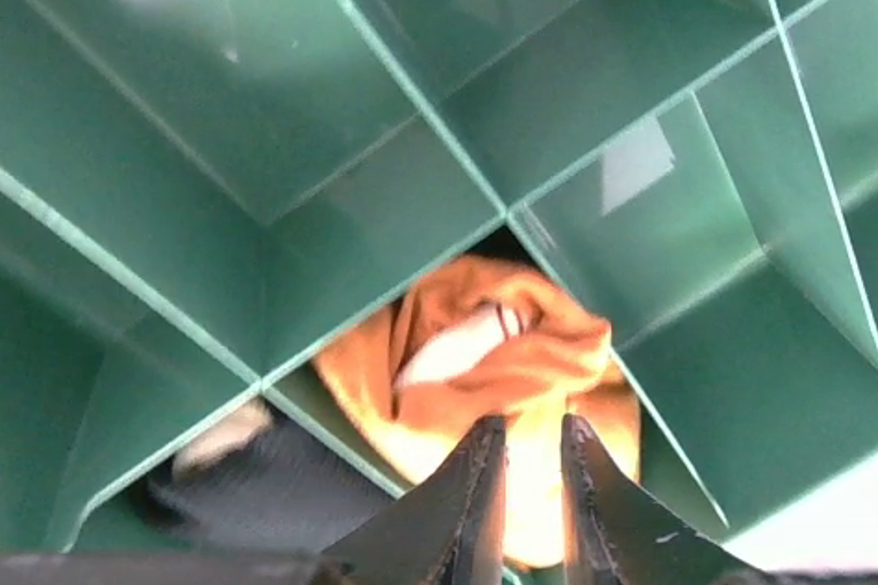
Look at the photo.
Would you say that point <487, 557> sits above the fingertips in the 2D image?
no
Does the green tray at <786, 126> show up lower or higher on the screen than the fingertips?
higher
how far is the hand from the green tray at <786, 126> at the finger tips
88 millimetres
